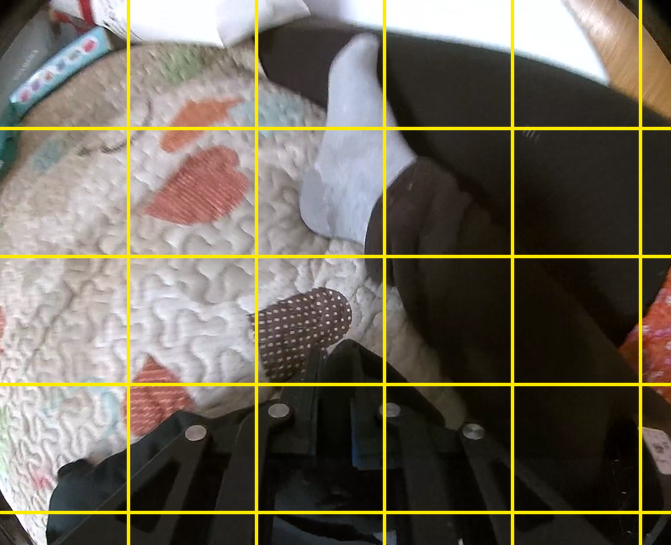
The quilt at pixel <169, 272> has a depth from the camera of 182 mm.
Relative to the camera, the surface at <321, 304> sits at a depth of 193 mm.
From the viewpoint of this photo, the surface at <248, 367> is 169 mm away.
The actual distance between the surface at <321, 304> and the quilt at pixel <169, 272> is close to 121 mm.
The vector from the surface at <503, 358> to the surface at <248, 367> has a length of 164 mm.
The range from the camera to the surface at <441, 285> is 157 mm.
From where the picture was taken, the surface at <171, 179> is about 206 mm away.
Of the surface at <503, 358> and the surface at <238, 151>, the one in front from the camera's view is the surface at <503, 358>.
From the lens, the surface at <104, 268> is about 169 mm away.
